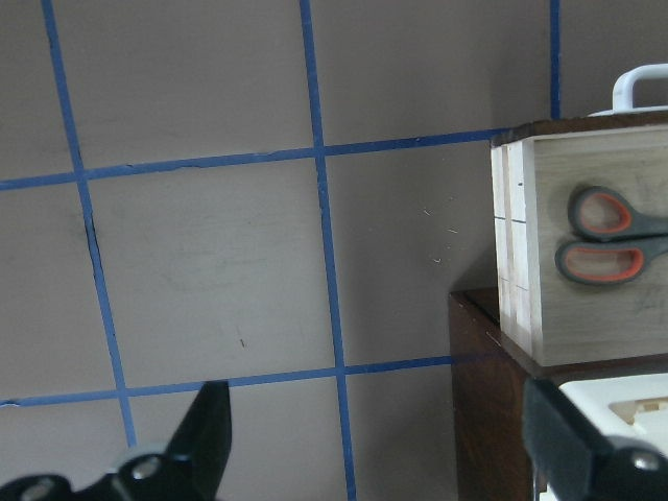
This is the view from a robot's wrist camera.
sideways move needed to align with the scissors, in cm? Right by 18.9cm
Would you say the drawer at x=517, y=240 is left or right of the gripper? Right
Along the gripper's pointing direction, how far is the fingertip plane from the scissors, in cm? Approximately 20.5cm
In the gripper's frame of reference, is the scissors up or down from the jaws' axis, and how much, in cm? Up by 4.8cm
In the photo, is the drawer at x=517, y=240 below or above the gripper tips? Above
